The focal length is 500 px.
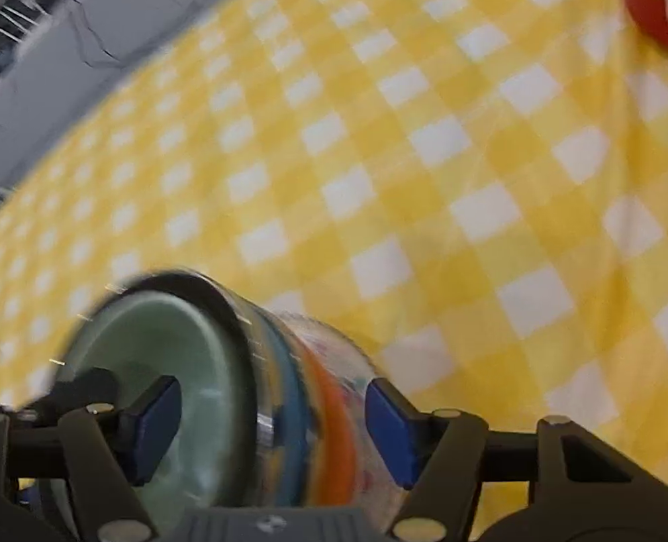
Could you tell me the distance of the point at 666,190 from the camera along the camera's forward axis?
8.23 inches

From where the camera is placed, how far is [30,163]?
169.8 cm

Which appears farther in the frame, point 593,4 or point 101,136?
point 101,136

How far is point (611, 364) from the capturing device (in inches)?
7.71

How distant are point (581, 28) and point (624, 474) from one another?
0.293 metres

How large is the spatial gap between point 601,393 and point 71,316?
405 mm

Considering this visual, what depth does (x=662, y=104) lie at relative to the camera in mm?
224

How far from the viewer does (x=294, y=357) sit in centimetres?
16.4

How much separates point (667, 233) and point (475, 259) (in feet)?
0.333

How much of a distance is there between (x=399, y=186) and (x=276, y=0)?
0.956ft

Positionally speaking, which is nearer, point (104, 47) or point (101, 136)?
point (101, 136)

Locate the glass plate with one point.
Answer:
(348, 353)

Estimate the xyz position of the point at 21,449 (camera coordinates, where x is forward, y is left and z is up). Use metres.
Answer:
(0.076, 0.057, -0.034)

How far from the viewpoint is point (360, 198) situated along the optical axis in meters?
0.302

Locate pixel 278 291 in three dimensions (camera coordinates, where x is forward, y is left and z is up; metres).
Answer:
(0.302, 0.033, -0.012)

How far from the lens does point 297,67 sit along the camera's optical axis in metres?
0.388

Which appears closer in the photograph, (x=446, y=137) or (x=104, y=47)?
(x=446, y=137)

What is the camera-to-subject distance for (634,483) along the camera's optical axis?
0.064m
